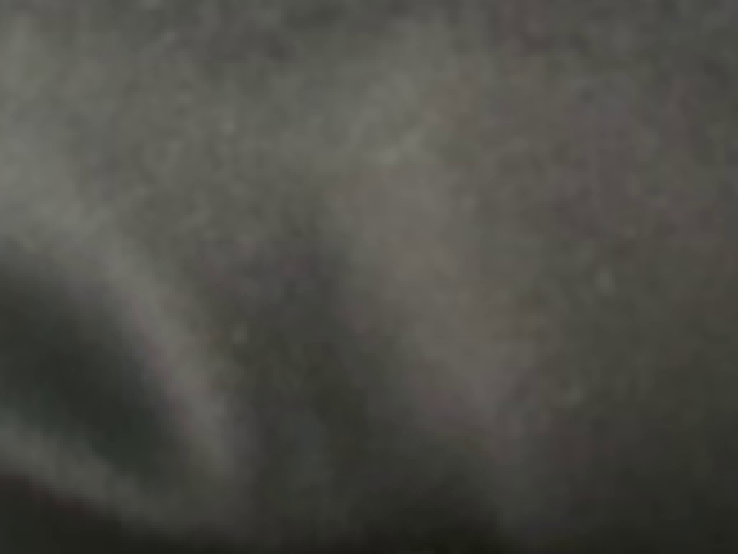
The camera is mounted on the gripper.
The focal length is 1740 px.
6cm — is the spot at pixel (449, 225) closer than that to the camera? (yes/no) No
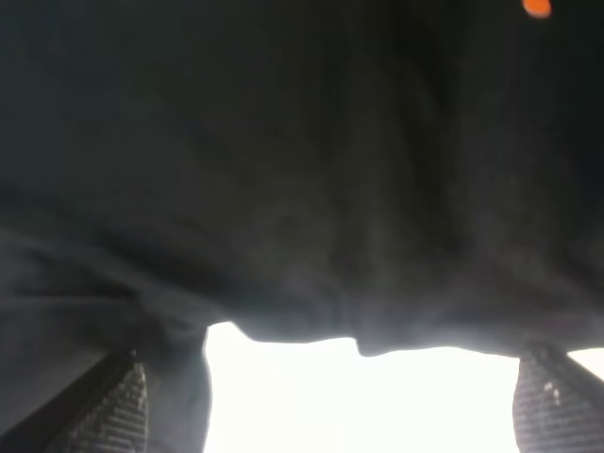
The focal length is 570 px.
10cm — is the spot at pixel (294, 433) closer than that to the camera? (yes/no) No
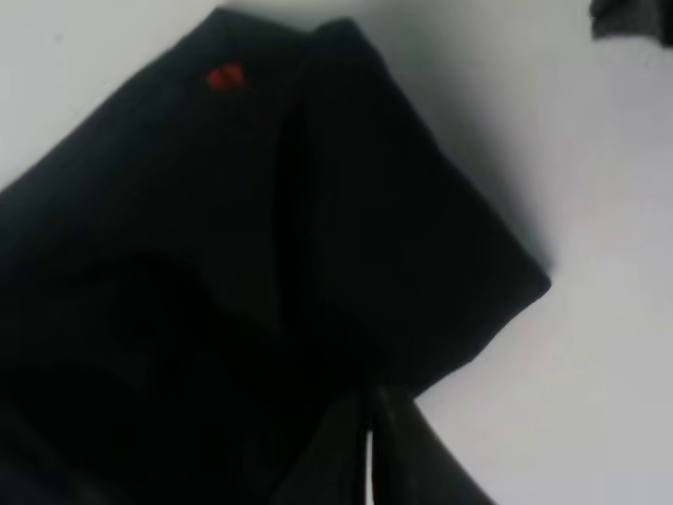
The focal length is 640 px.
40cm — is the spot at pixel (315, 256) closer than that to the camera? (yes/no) Yes
